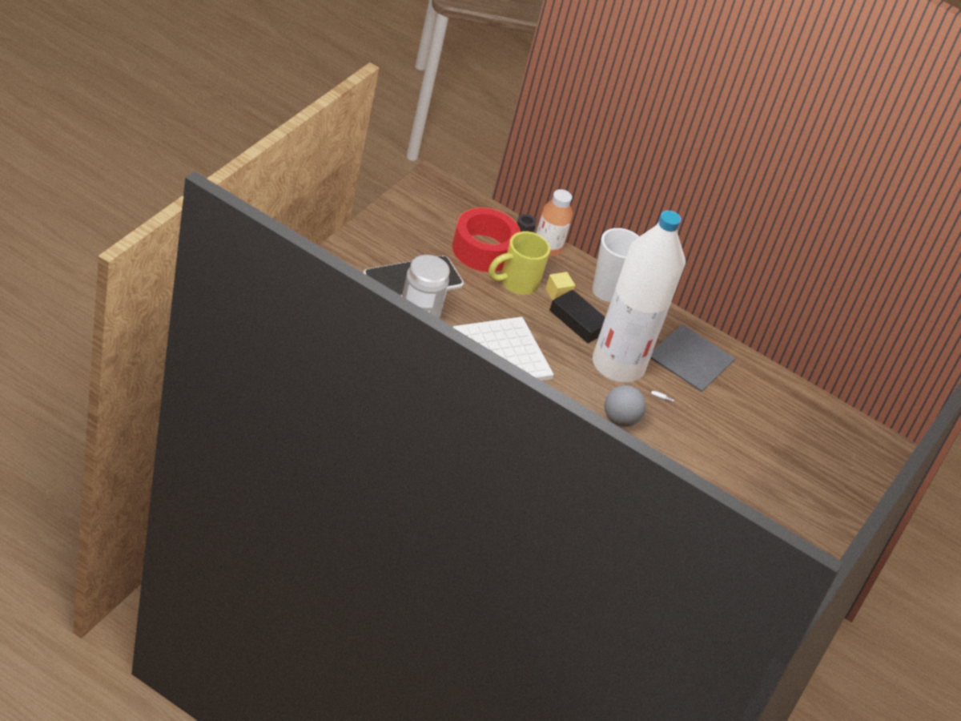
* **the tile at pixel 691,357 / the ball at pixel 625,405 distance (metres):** 0.23
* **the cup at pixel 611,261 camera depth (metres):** 2.96
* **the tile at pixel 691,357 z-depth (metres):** 2.97
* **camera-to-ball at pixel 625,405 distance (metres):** 2.79
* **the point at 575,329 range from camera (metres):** 2.95
